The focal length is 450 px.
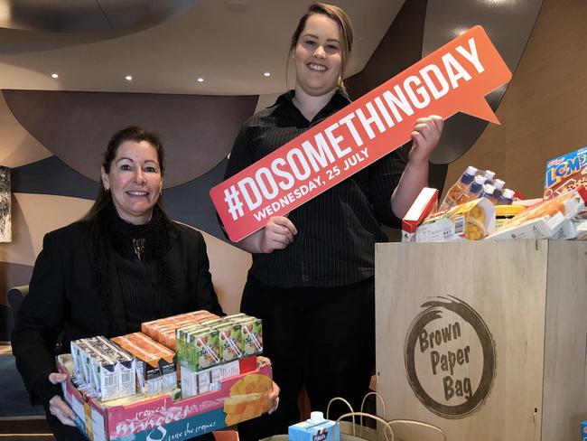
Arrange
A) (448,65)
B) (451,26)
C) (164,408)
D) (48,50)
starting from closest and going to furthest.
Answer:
(164,408), (448,65), (451,26), (48,50)

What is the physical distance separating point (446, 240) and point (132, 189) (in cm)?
97

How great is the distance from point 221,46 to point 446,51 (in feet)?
11.4

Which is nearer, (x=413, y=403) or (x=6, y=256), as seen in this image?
(x=413, y=403)

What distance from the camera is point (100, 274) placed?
52.4 inches

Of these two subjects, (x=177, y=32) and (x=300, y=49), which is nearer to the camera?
(x=300, y=49)

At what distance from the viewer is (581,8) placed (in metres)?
1.42

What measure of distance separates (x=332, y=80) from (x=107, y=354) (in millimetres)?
932

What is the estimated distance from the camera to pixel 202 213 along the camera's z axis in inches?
232

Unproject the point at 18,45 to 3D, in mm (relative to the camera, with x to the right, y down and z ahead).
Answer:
(-2593, -1648, 4254)

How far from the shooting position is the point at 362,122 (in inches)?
48.8

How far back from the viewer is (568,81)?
149 cm

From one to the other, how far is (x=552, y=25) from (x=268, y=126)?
3.57 ft

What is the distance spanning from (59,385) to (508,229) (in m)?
1.10

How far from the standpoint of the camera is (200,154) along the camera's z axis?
5922 mm

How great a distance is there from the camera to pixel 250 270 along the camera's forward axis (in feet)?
4.46

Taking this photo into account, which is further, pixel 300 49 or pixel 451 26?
pixel 451 26

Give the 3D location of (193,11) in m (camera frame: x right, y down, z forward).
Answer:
(-0.80, -1.67, 3.60)

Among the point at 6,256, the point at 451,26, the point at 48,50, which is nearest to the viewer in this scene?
the point at 451,26

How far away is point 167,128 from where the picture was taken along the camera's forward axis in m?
5.89

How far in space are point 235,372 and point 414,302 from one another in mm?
421

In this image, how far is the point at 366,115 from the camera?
4.07 ft

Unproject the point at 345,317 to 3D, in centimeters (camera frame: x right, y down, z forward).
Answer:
(14, 26, 123)
